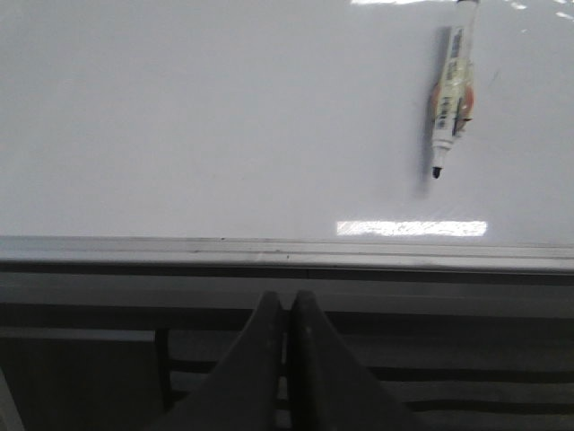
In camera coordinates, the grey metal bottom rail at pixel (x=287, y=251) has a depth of 321 millimetres.
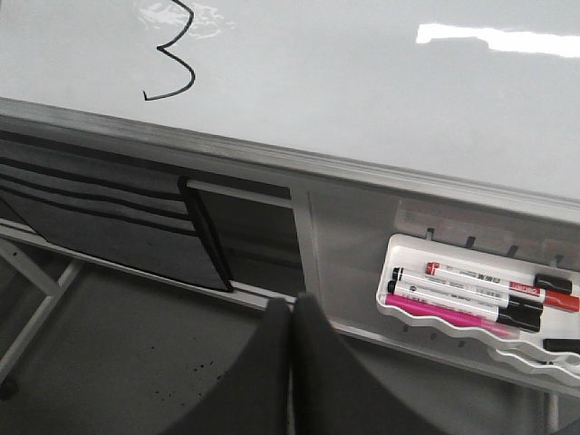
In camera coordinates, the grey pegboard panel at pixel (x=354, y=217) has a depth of 478 millimetres.
